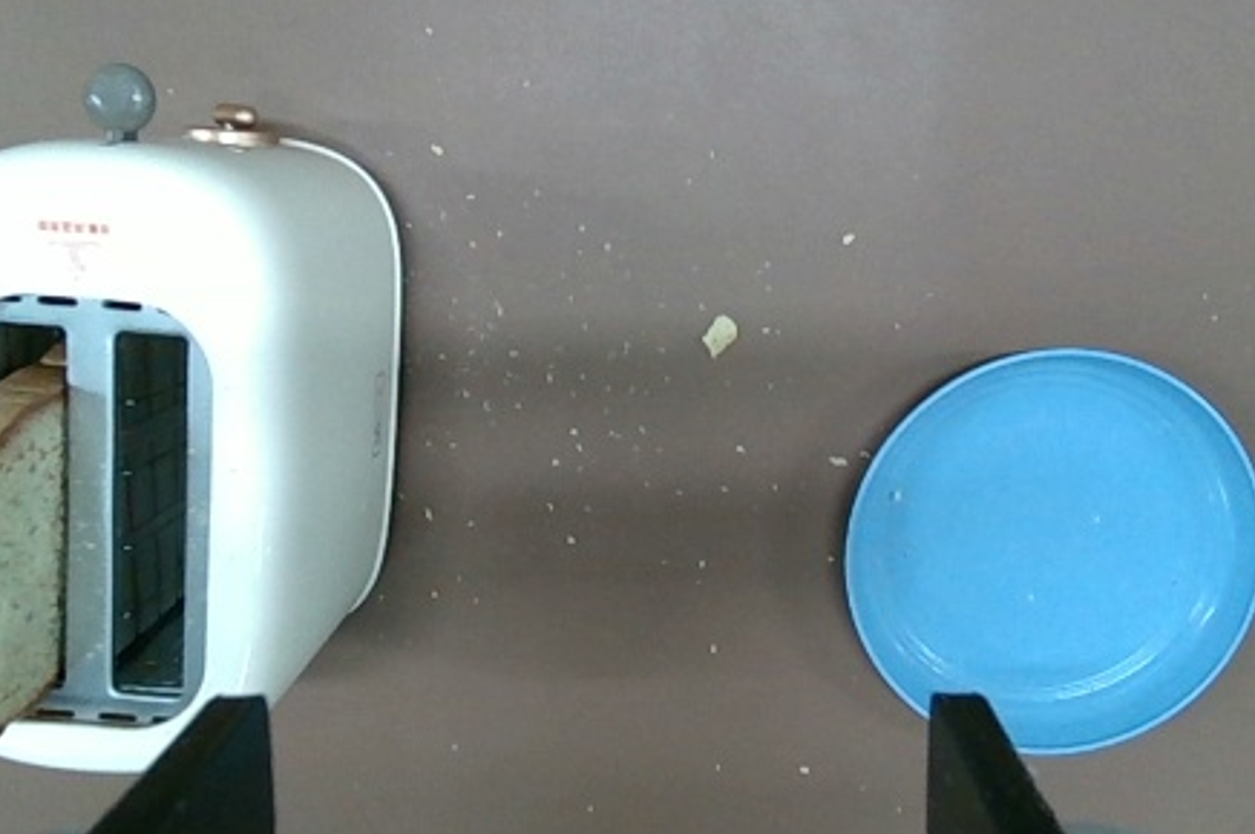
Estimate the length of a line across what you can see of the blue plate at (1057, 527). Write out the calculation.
Physical size ≈ 19.3 cm
Edge pixels: (868, 474), (1250, 620)
Size in the image = √((1250 − 868)² + (620 − 474)²) = 409 px
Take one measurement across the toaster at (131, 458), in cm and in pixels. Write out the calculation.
Physical size ≈ 21.7 cm
Edge pixels: (109, 768), (154, 143)
Size in the image = √((154 − 109)² + (768 − 143)²) = 627 px
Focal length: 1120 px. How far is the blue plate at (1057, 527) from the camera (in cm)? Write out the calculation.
Depth = focal length × physical size / size in the image = 1120 × 19.3 / 409 = 52.9 cm
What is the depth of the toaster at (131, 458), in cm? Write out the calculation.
Depth = focal length × physical size / size in the image = 1120 × 21.7 / 627 = 38.8 cm
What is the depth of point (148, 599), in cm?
41.5
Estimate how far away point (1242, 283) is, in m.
0.53
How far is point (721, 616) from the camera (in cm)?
54.7
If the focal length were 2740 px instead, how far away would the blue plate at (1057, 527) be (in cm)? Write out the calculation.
Depth = focal length × physical size / size in the image = 2740 × 19.3 / 409 = 129.3 cm
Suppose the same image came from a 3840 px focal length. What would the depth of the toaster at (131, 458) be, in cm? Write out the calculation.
Depth = focal length × physical size / size in the image = 3840 × 21.7 / 627 = 132.9 cm
